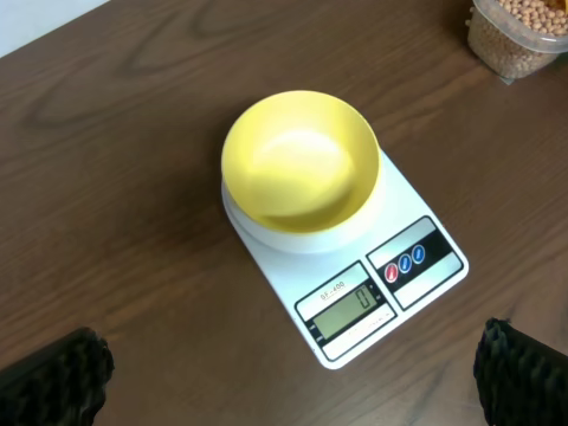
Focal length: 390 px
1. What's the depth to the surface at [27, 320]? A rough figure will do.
About 13in.
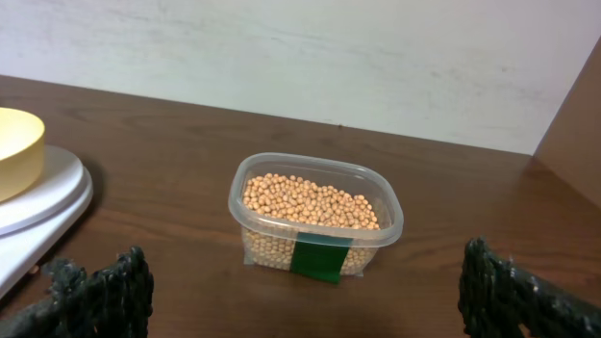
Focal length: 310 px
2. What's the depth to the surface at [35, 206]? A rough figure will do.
About 11in.
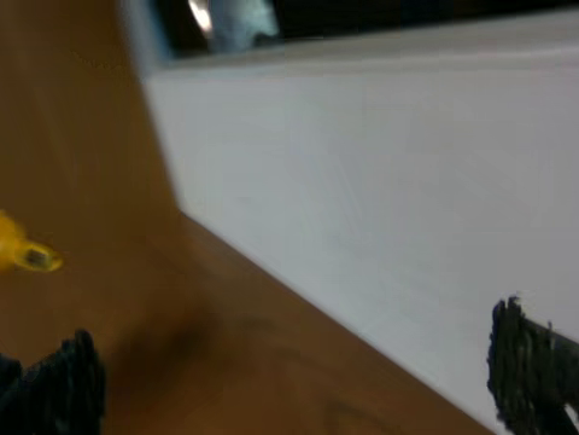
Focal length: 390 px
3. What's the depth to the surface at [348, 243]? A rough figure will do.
About 19in.
